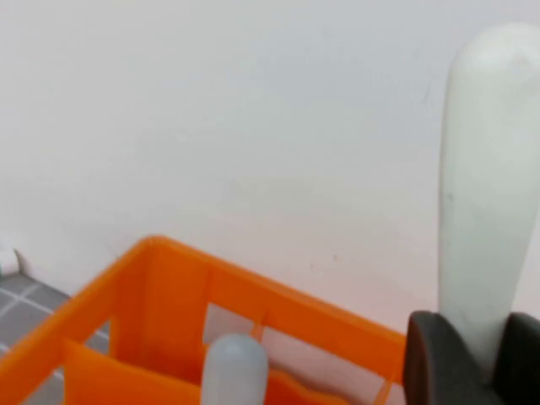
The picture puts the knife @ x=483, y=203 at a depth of 107 millimeters.
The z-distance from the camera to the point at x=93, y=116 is 329 millimeters.
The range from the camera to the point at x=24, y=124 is 360 millimeters.
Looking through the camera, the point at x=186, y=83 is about 286 millimeters away.
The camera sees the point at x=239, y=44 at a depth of 260 millimeters.
